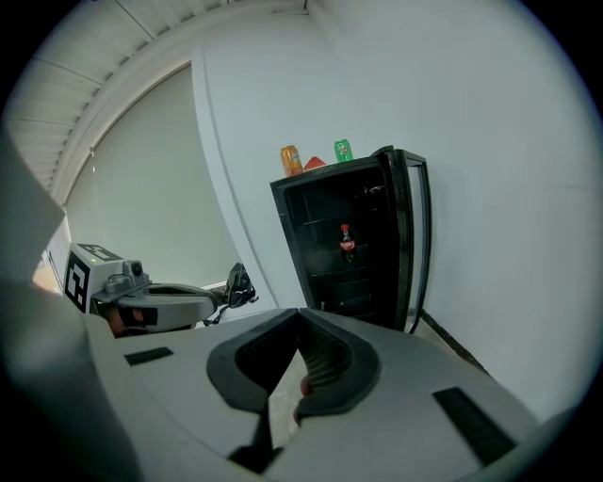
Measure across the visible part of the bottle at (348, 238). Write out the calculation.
Actual span ≈ 15.3 cm
Edge pixels: (348, 225), (348, 262)
Span in the image = 262 - 225 = 37 px
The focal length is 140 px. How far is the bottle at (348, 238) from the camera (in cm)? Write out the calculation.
Distance from the camera = focal length × actual span / span in the image = 140 × 15.3 / 37 = 57.9 cm
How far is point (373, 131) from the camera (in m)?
0.581
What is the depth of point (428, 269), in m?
0.626
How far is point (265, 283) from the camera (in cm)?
92.5
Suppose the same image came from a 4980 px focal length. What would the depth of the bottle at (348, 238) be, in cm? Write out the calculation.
Distance from the camera = focal length × actual span / span in the image = 4980 × 15.3 / 37 = 2059.3 cm
